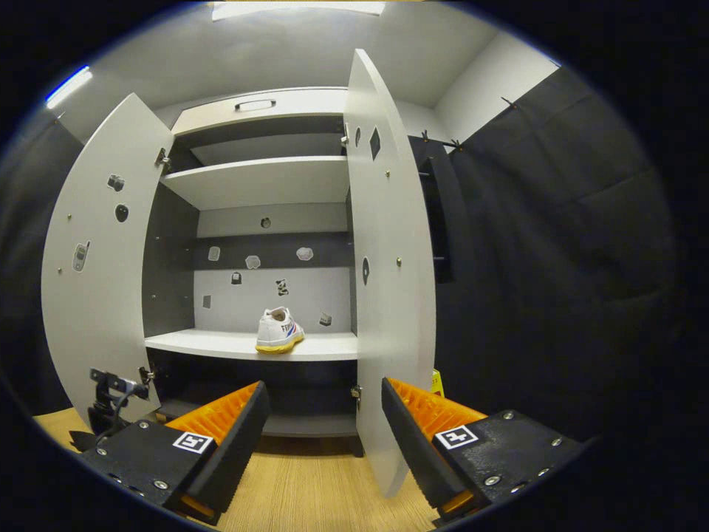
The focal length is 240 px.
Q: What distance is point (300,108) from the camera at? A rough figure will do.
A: 19 inches
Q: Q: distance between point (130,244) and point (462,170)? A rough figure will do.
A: 53 inches
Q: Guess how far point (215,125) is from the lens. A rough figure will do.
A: 17 inches
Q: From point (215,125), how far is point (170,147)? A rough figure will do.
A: 6 inches
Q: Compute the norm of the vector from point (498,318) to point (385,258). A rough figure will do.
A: 33 inches
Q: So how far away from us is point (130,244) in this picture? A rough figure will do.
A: 13 inches
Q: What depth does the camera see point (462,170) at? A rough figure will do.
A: 41 inches
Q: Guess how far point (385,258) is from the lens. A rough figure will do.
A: 10 inches
